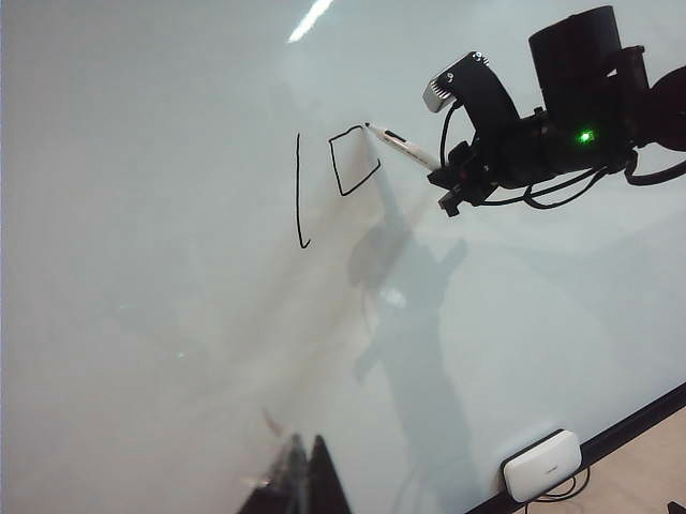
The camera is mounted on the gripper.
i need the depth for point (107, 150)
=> 19.3 in
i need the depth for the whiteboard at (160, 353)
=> 20.9 in
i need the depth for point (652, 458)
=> 61.7 in
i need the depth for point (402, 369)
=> 25.2 in
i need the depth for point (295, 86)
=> 21.5 in
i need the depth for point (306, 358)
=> 23.2 in
